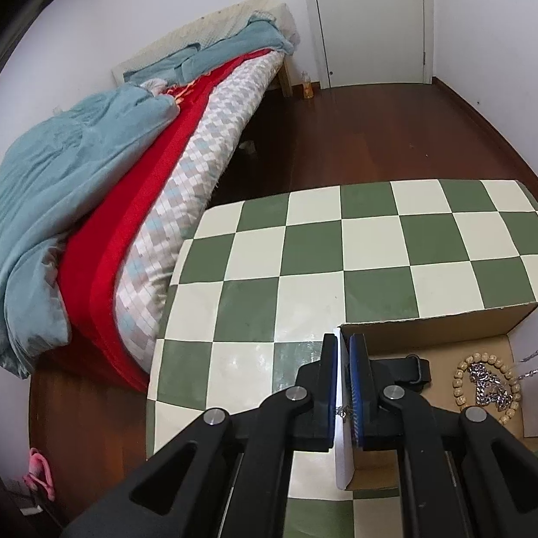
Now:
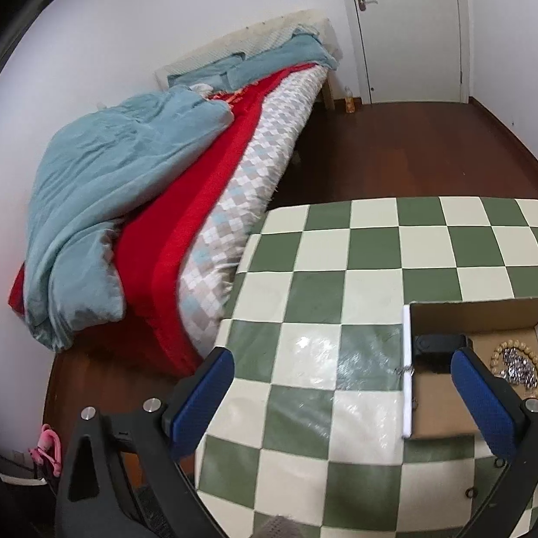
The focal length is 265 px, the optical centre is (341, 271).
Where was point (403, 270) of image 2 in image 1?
[344, 272]
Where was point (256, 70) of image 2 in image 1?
[210, 61]
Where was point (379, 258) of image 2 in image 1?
[317, 259]
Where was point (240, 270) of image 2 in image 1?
[172, 282]
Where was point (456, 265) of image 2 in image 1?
[409, 263]
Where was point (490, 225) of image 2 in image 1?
[451, 212]
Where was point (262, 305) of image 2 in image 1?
[194, 321]
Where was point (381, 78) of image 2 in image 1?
[341, 61]
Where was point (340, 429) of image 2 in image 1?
hidden
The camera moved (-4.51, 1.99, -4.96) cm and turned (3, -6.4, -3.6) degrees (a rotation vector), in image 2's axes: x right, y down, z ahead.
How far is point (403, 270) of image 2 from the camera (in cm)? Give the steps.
Same point in image 1: (344, 272)
Lens distortion: small
With the camera's turn undone = (344, 272) rotated by (-3, 6.4, 3.6) degrees = (373, 287)
Disparity in x = 373 - 403 = -30 px
Pixels from centre = 373 - 341 = 32 px
Depth = (focal length * move right - pixels from centre * move ahead) / disparity = (265 * (-4.51) - 32 * (-4.96)) / (-30) = (-1195.15 - (-158.72)) / (-30) = -1036.43 / (-30) = 34.5 cm
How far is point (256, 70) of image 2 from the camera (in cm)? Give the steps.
Same point in image 1: (210, 61)
Lens distortion: too large to triangulate
Depth by eye ~ 130.2 cm
